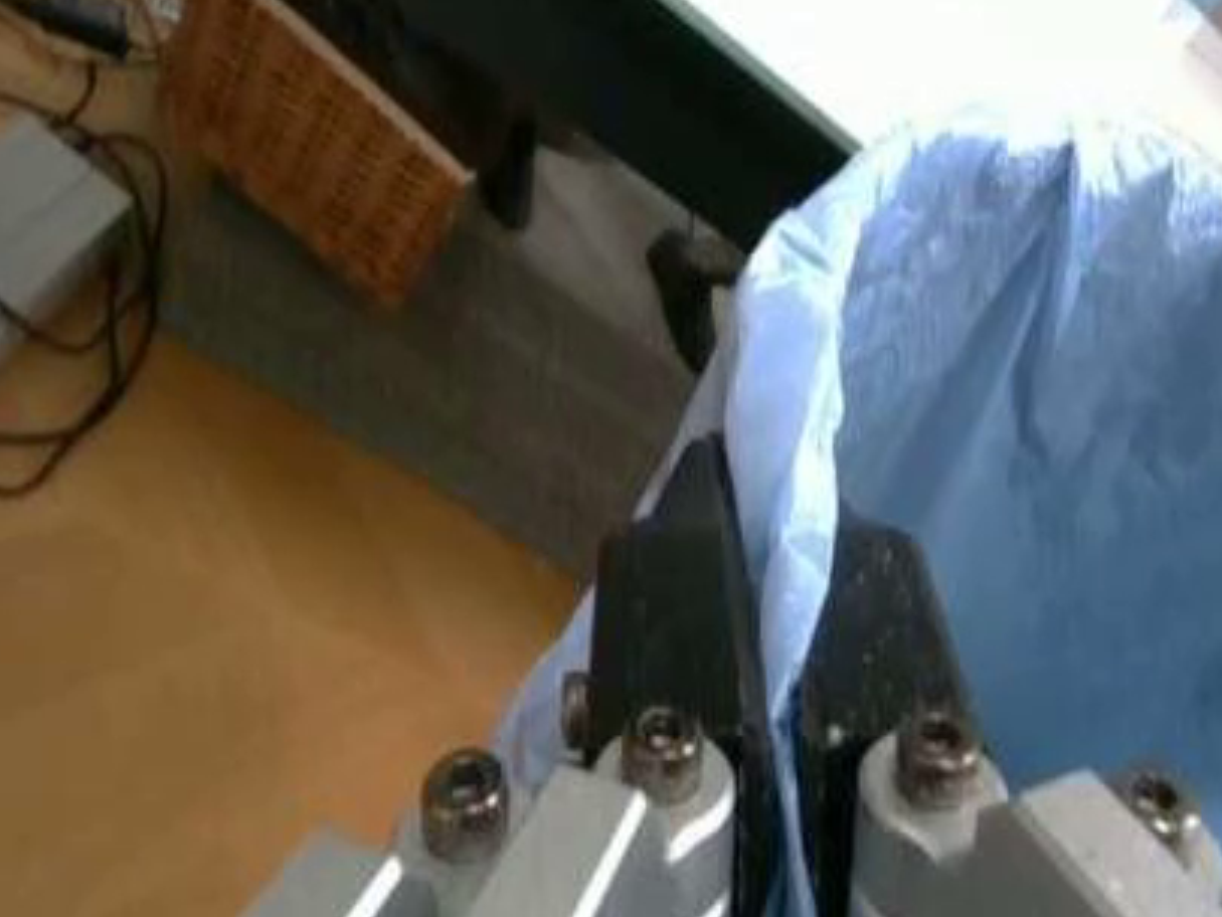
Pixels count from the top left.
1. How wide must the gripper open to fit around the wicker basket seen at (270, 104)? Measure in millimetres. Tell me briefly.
Something like 165 mm.
